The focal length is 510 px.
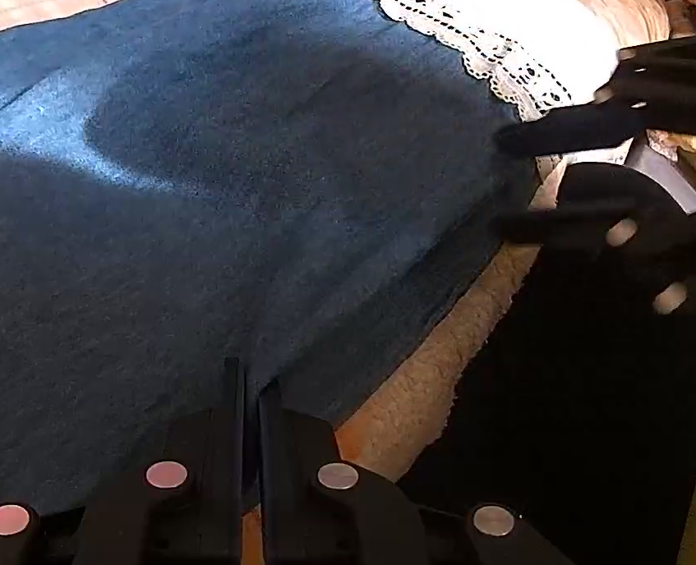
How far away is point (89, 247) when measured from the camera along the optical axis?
0.137 m

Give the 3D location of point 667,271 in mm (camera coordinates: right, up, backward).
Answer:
(102, 2, -136)

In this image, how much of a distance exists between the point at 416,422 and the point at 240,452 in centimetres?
9.5

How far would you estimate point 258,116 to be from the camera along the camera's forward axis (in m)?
0.184

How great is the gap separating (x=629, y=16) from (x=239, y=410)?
64.8 centimetres

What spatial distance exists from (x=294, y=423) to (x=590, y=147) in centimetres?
17.0

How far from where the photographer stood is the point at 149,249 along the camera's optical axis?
14.3 cm

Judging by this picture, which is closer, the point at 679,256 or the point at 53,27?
the point at 679,256

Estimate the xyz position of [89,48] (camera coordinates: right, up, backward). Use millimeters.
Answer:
(-109, 102, -181)

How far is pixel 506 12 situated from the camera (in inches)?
13.21

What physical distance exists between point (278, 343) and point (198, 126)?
8.9 cm

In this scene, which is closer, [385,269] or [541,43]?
[385,269]

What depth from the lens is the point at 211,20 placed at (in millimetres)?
206

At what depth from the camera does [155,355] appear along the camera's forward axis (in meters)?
0.127

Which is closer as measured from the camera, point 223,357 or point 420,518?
point 420,518

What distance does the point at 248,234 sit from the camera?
0.156 metres

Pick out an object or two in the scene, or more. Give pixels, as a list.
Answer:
- lace-trimmed hems (443, 30)

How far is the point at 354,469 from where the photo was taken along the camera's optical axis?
8.4 centimetres
